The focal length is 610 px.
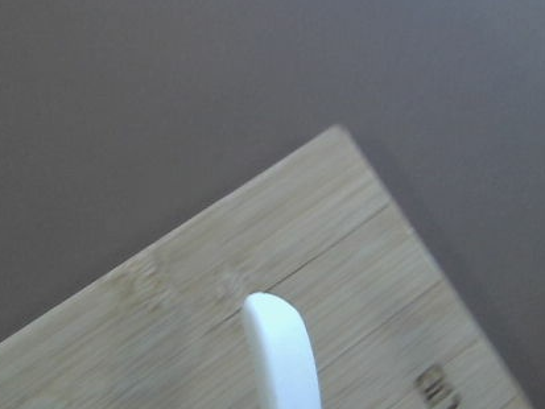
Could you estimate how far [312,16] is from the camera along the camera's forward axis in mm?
239

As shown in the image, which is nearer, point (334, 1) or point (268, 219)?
point (268, 219)

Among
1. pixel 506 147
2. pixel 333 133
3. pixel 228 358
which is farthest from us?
pixel 506 147

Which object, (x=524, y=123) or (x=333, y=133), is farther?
(x=524, y=123)

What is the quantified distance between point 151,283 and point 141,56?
0.087 meters

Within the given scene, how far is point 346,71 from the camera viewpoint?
23.7 centimetres

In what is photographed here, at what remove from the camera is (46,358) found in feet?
0.615

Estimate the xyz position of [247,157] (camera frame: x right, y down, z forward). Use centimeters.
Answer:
(-0.9, -1.7, 22.4)

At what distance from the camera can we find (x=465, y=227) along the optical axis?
0.231m

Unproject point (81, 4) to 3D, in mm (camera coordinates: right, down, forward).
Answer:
(-72, -76, 227)

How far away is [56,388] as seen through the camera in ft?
0.611

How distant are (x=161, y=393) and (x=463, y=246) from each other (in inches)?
4.69

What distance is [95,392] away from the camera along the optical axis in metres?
0.187

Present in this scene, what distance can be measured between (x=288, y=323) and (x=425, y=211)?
101 millimetres

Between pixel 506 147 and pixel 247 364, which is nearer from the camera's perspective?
pixel 247 364

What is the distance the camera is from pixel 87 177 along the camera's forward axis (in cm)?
21.5

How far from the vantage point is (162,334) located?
0.634 feet

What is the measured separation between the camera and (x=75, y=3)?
8.92 inches

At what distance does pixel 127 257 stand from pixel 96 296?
23mm

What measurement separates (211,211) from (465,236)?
0.096 m

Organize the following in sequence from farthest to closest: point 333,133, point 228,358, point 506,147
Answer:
point 506,147
point 333,133
point 228,358

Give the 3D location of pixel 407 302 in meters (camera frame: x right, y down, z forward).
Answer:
(0.044, 0.032, 0.206)

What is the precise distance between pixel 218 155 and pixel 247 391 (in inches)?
3.24
